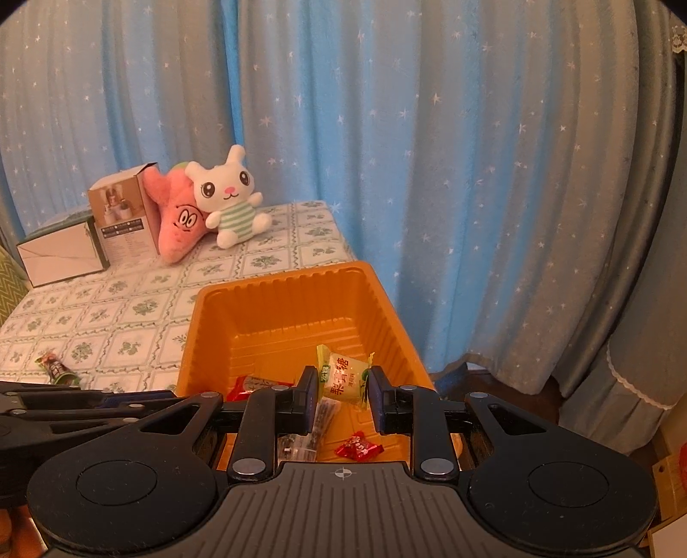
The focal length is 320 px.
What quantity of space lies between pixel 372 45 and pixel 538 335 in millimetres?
1011

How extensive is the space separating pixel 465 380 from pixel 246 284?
3.543 ft

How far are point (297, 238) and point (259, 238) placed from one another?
79 millimetres

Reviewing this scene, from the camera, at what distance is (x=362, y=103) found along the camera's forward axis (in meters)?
0.669

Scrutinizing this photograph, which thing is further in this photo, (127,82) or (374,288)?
(127,82)

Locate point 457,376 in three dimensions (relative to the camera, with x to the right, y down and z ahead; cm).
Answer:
(46.7, 32.0, 121.4)

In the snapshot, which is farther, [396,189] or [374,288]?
[396,189]

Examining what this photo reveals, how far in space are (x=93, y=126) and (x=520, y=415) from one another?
3.767 ft

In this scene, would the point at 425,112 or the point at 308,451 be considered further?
the point at 425,112

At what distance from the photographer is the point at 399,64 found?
59.7cm

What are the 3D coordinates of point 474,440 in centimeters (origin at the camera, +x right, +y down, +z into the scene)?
(3.5, 3.8, 7.4)

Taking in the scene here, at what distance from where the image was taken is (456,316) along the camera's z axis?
102.3 centimetres

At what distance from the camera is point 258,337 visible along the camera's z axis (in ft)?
1.280

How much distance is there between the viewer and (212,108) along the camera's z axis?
2.004 feet

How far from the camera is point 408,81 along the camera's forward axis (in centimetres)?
62.2

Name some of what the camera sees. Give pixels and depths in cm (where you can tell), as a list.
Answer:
- red packet (243, 386)
- dark snack bar (324, 419): 27.0 cm
- green-ended snack (56, 369)
- yellow wrapped candy (346, 378): 13.7 cm
- white bunny plush (228, 198): 54.4 cm
- counter (129, 309): 44.4 cm

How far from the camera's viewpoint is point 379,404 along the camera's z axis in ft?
0.328

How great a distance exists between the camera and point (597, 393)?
2.575 feet
